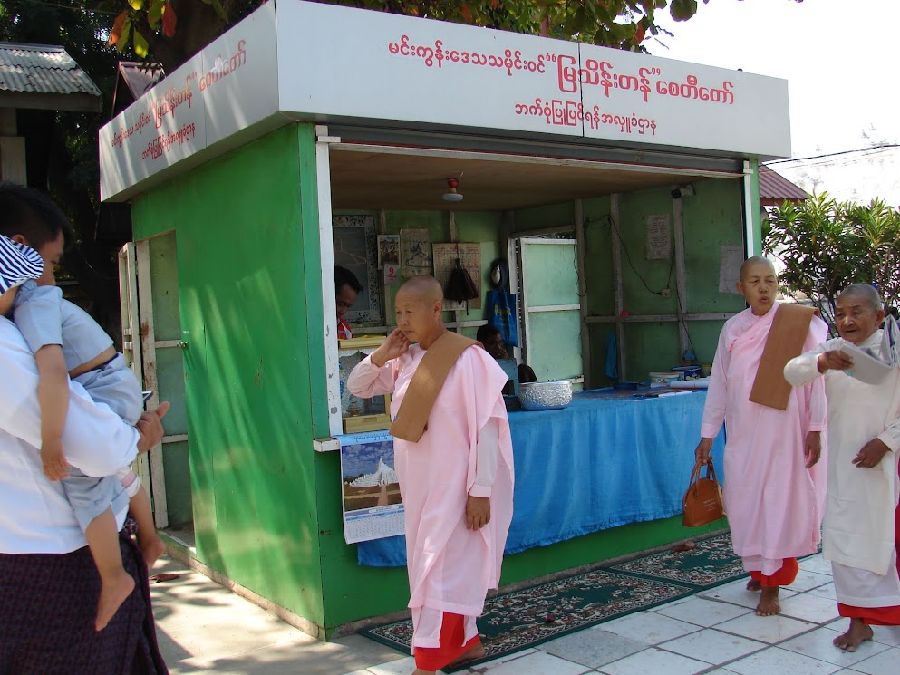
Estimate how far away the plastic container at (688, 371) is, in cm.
696.1
